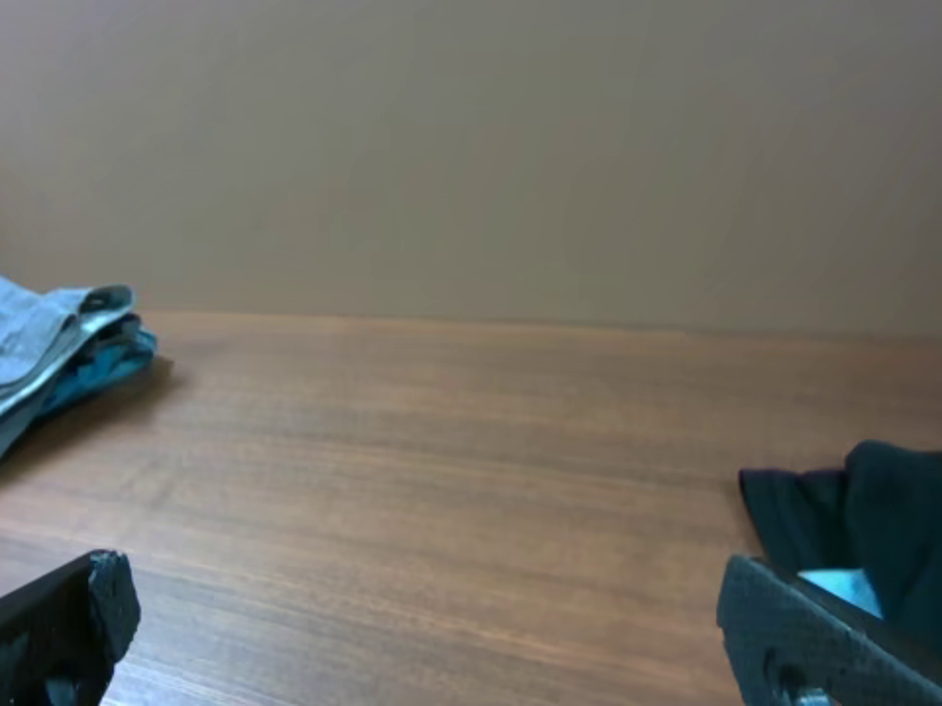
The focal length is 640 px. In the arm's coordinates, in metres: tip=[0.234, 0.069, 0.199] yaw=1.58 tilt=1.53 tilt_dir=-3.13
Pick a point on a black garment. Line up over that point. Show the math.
Black garment: pixel (925, 512)
Where the gripper would land: below the picture
Offset right in the picture ≈ 0.249 m
Offset up in the picture ≈ 0.197 m
Picture right, in the arm's axes = (cos(yaw), sin(yaw)) = (cos(1.58), sin(1.58)) = (-0.009, 1.000)
Picture up, in the arm's axes = (-sin(yaw), cos(yaw)) = (-1.000, -0.009)
Move = offset right * picture right + offset up * picture up = 0.249 * (-0.009, 1.000) + 0.197 * (-1.000, -0.009) = (-0.199, 0.247) m
New position = tip + move = (0.234, 0.069) + (-0.199, 0.247) = (0.035, 0.316) m
Length of the move = sqrt((-0.199)^2 + 0.247^2) = 0.317 m
Lined up before the move (within 0.02 m)? 0.317 >= 0.02, so no
